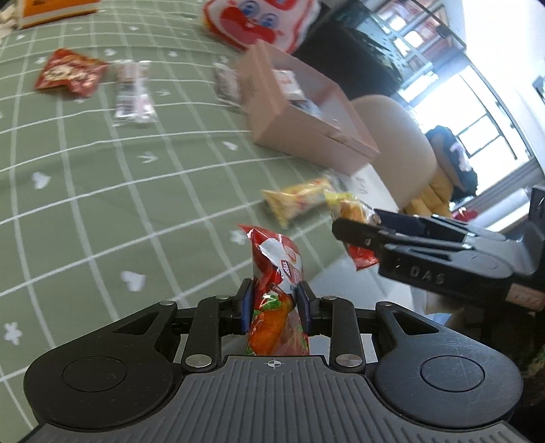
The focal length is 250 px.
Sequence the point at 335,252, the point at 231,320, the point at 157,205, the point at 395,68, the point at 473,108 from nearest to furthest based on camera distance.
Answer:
the point at 231,320, the point at 157,205, the point at 335,252, the point at 395,68, the point at 473,108

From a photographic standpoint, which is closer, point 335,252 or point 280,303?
point 280,303

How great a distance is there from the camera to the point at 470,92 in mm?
2945

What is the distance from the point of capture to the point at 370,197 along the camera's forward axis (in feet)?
1.382

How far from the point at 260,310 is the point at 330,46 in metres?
2.408

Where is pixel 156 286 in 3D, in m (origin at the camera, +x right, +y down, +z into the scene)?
(-0.079, 0.041, 0.157)

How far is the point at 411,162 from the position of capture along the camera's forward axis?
2.309 feet

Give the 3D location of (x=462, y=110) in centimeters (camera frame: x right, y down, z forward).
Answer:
(328.5, -199.2, 317.3)

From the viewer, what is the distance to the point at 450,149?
177.0cm

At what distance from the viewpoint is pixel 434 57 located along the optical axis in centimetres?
283.6

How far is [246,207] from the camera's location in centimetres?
23.9

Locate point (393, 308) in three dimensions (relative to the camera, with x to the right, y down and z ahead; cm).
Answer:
(4.7, 3.3, 8.9)

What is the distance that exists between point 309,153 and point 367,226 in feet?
0.639

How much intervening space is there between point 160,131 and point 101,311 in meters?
0.172

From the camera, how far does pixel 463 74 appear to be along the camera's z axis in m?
2.904

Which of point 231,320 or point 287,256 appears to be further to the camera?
point 287,256

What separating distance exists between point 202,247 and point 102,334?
13.1cm

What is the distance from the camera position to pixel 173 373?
5.3 cm

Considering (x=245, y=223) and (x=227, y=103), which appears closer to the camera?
(x=245, y=223)

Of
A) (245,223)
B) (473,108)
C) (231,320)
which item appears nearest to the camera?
(231,320)

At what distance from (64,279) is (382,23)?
2.587m

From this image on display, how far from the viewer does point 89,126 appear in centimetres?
17.1
